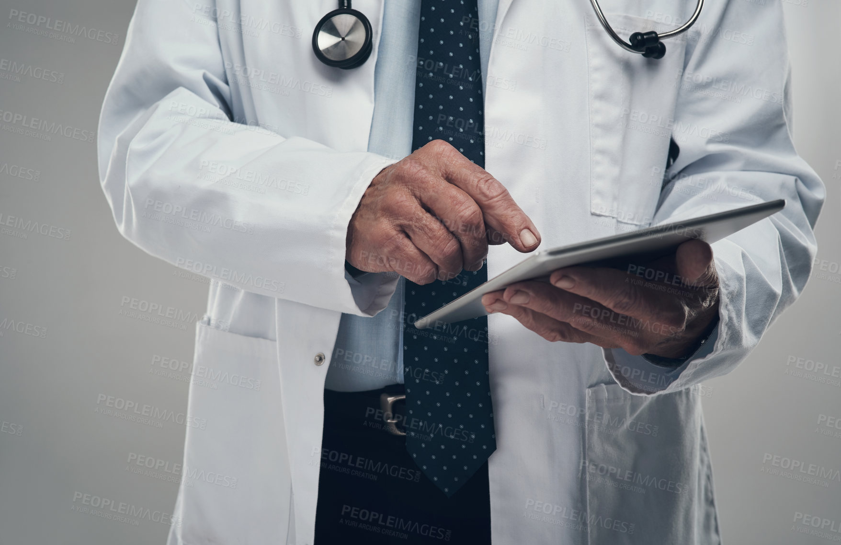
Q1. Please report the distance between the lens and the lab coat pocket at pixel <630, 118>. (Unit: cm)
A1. 57.4

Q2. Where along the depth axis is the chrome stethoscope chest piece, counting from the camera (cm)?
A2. 56.5

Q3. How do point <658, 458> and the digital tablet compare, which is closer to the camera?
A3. digital tablet

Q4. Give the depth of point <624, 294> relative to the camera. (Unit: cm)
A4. 42.3

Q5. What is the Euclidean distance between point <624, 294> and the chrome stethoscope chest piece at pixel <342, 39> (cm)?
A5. 31.5

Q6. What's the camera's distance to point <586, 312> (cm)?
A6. 44.6

